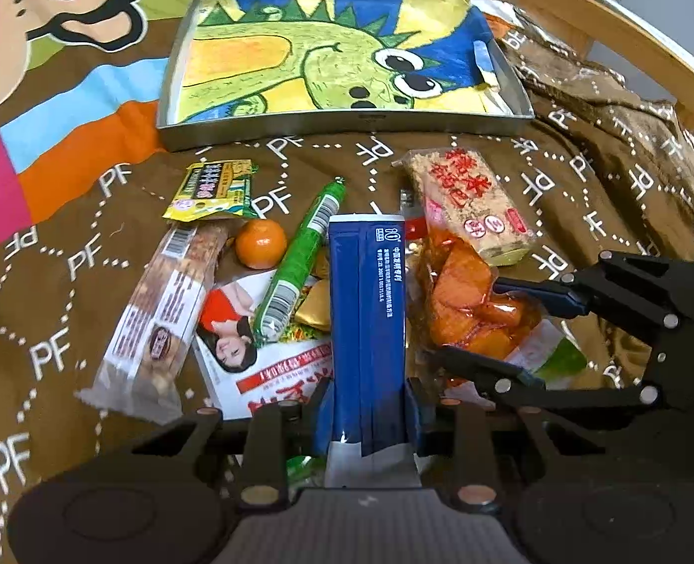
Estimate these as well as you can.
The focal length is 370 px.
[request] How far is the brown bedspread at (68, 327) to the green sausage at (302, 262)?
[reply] 6.4in.
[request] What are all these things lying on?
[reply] They are lying on a brown patterned fabric with white letters and dotted lines.
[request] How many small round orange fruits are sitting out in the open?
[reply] There is one small round orange fruit.
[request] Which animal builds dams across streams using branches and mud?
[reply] The beaver
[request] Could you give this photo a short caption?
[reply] Robot gripper among assorted packaged snacks
